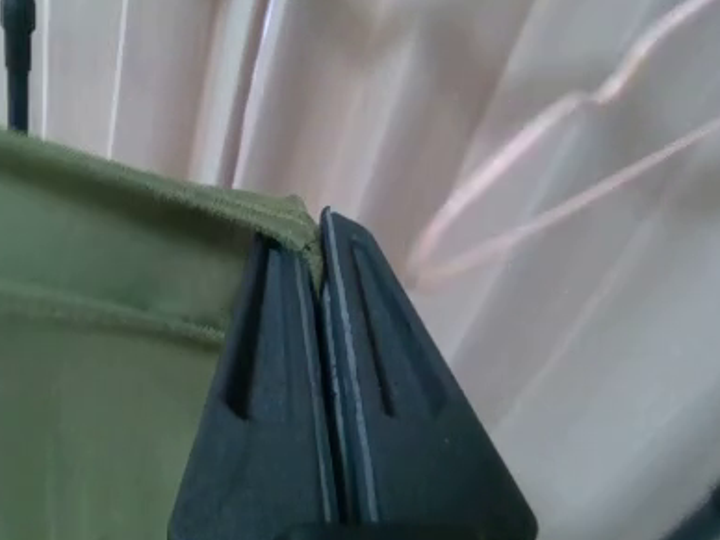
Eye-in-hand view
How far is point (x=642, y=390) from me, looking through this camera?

Point (x=642, y=390) lies at roughly 32.9 inches from the camera.

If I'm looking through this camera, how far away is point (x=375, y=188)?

The z-distance from the camera to point (x=375, y=188) is 31.6 inches.

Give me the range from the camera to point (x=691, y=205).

From the lens, point (x=691, y=205) is about 27.3 inches away.

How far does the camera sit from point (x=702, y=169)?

From the lens, point (x=702, y=169) is about 26.4 inches away.

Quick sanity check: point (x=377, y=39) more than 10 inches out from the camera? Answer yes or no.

Yes

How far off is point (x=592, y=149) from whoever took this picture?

The depth of point (x=592, y=149) is 27.4 inches.

